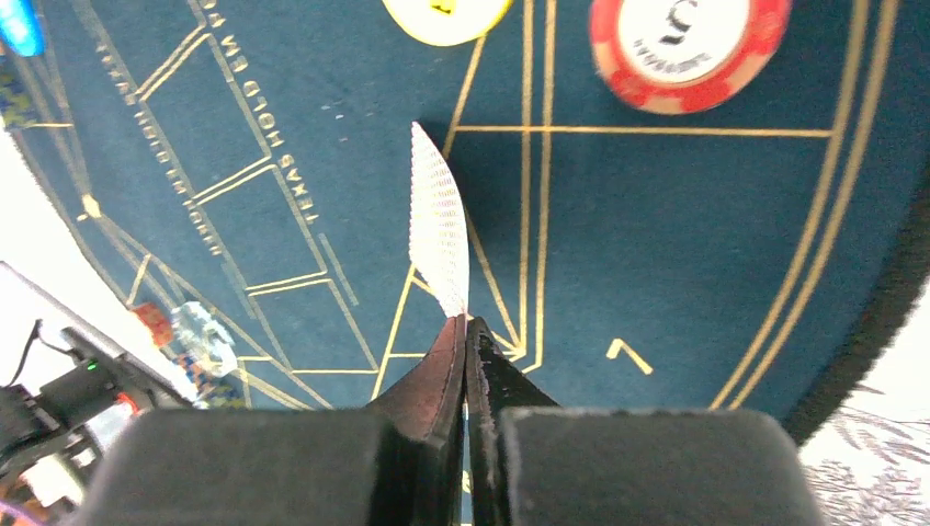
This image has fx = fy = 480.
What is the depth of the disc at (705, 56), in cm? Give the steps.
Physical size: about 3.8 cm
Endpoints: (593, 56), (770, 56)
Size in the image = 770 - 593 = 177 px
Depth = focal length * physical size / size in the image = 480 * 3.8 / 177 = 10.3 cm
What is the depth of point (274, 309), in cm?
29.3
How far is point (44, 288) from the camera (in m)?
0.600
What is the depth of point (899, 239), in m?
0.115
